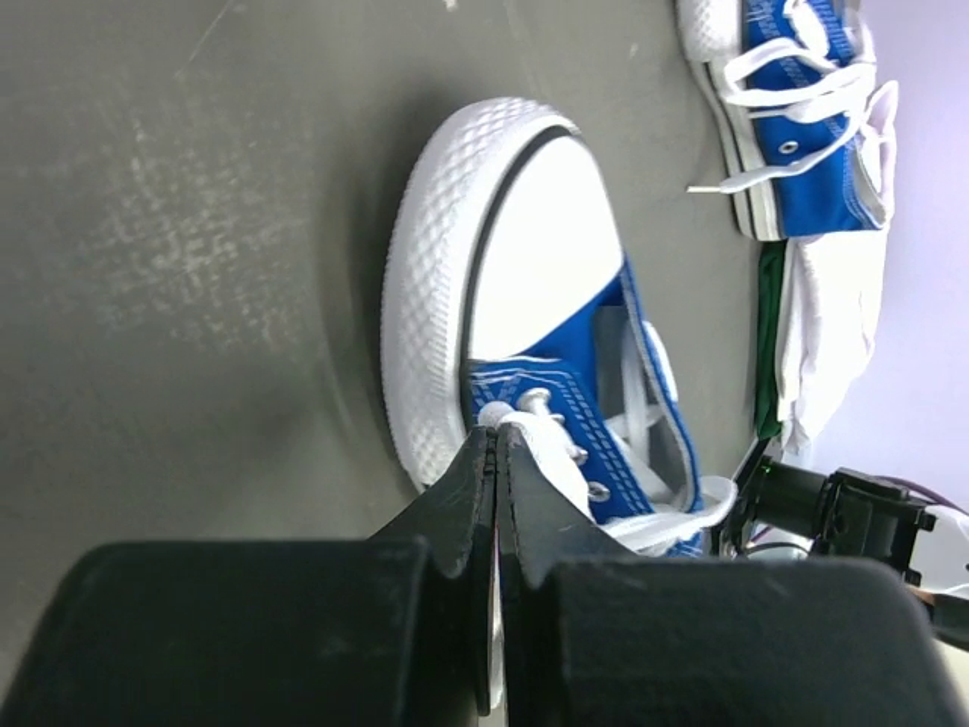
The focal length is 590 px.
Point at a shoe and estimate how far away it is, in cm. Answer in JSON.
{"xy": [512, 324], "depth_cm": 15.4}
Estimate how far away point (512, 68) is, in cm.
18.9
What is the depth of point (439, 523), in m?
0.085
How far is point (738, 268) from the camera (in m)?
0.420
